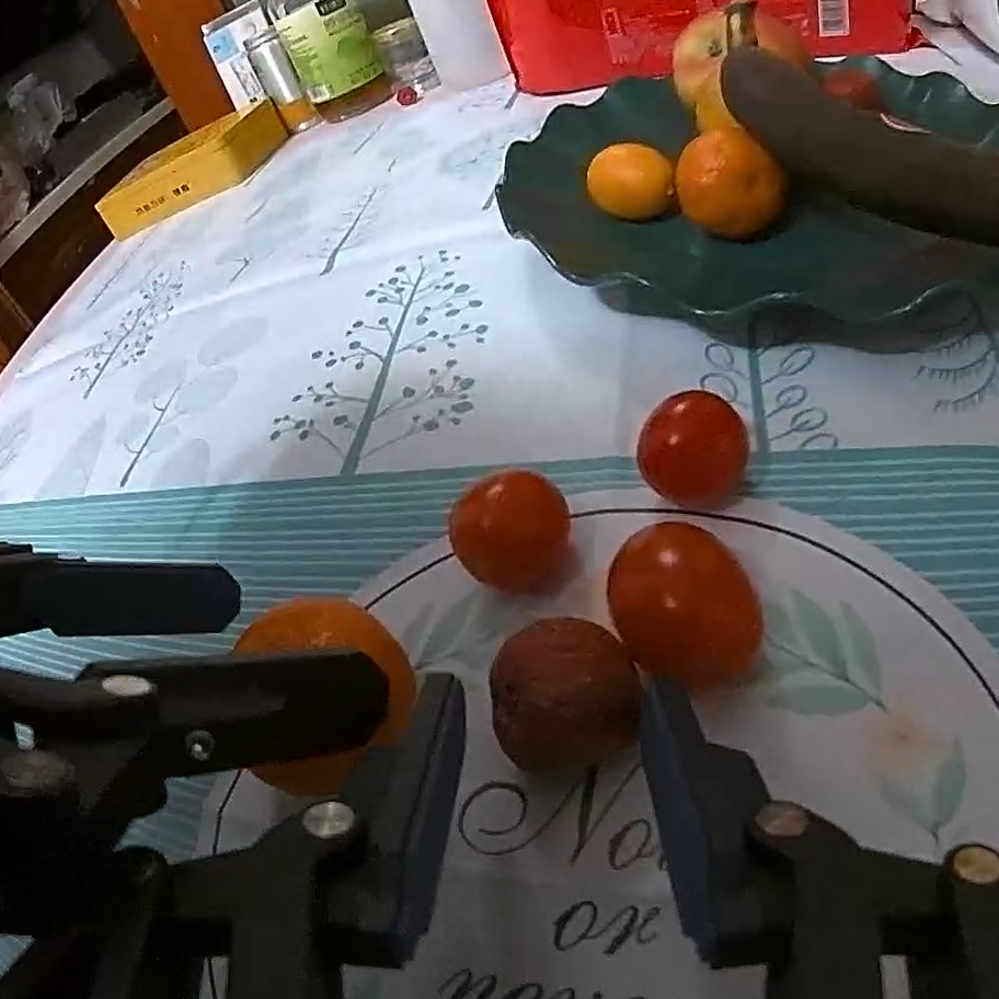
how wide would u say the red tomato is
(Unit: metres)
0.028 m
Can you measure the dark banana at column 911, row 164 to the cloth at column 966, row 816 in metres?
0.177 m
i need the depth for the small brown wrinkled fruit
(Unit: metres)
0.116 m
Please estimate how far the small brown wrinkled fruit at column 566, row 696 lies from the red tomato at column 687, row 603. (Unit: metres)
0.029 m
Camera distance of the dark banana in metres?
0.161 m
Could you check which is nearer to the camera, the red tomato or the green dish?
the red tomato
